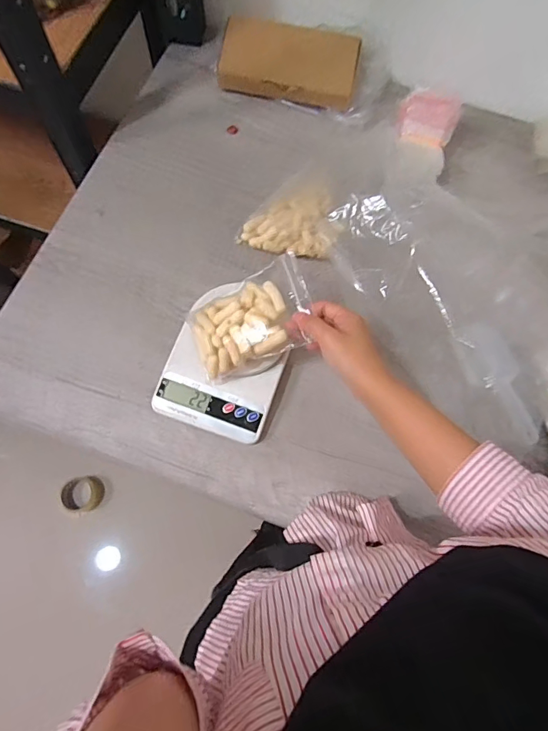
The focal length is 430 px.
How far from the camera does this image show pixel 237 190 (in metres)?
0.616

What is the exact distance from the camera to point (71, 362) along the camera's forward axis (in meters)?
0.517

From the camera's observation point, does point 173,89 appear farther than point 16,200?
No

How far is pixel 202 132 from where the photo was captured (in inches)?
25.28

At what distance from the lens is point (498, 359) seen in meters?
0.523

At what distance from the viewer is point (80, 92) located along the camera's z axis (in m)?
0.588

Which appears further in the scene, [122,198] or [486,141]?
[486,141]

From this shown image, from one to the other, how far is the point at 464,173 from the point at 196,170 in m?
0.405

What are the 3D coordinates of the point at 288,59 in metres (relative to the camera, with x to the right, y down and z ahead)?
(0.022, -0.462, 0.654)

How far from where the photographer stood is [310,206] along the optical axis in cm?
57.4

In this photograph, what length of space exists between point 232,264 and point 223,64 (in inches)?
13.27

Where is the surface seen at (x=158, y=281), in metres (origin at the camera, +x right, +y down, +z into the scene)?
(-0.147, -0.107, 0.552)

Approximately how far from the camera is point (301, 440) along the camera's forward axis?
50.2 cm

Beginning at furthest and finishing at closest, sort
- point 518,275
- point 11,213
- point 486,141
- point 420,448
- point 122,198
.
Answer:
point 11,213 > point 486,141 > point 122,198 > point 518,275 > point 420,448

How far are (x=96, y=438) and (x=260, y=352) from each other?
21.2cm

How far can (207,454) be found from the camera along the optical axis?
1.611ft

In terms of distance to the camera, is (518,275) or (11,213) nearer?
(518,275)

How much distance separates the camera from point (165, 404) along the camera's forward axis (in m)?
0.494

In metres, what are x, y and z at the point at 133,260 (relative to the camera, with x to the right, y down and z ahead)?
(-0.181, -0.135, 0.559)

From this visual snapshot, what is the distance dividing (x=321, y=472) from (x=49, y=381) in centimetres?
33.3

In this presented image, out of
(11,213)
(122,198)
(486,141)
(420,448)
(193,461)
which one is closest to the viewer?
(420,448)

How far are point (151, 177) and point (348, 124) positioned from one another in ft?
1.000

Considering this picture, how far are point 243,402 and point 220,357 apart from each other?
61 mm
